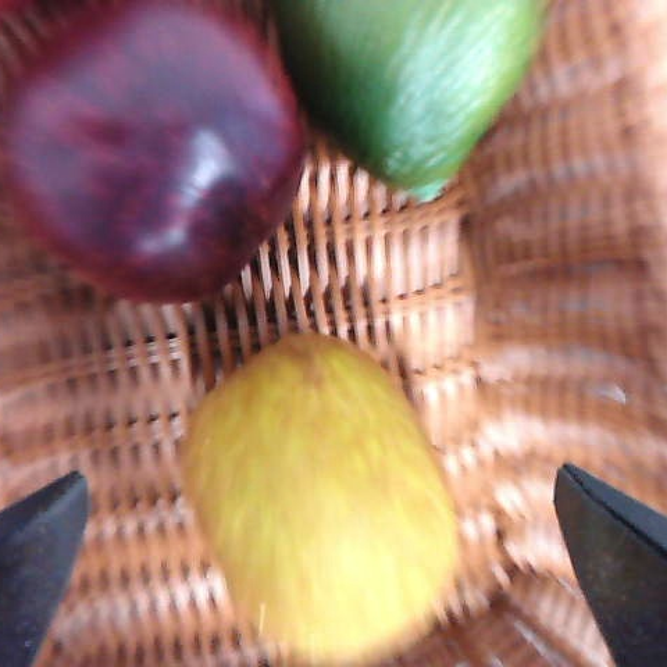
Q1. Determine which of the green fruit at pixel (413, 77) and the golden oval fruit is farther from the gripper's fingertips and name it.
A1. green fruit

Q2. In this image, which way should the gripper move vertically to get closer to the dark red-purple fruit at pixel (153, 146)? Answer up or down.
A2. up

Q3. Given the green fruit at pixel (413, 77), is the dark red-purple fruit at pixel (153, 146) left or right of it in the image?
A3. left

